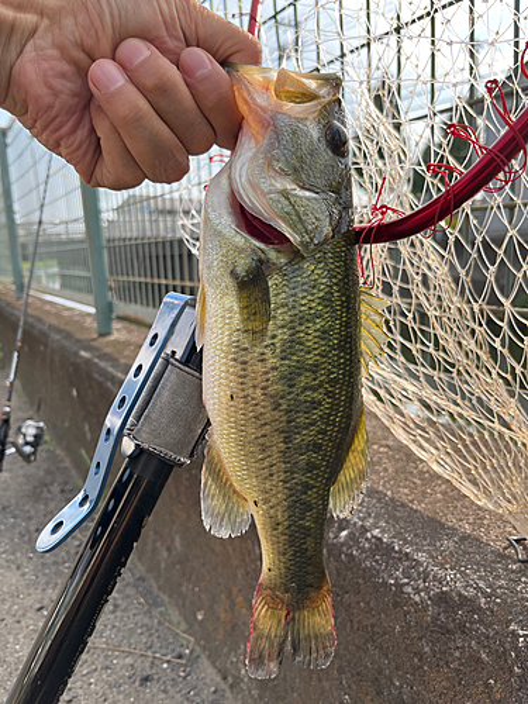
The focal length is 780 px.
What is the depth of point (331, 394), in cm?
34.2
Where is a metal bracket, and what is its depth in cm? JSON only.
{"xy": [116, 423], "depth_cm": 37.9}
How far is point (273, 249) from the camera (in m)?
0.340
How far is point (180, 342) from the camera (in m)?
0.381
